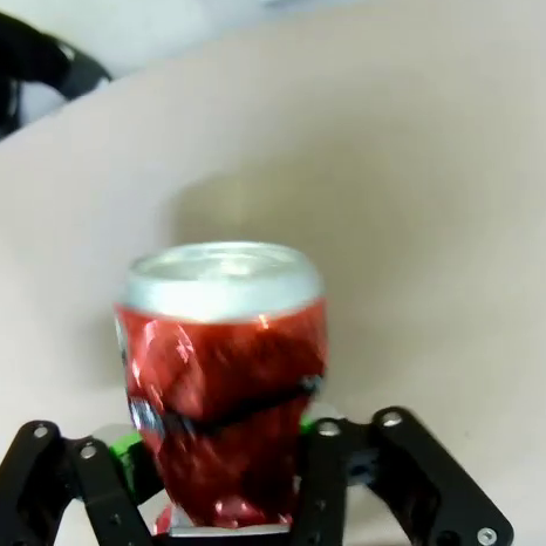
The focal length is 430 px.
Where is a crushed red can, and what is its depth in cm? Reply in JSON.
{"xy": [223, 320], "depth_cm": 9.3}
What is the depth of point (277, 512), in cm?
9.9
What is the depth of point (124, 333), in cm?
10.5
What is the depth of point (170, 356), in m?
0.095
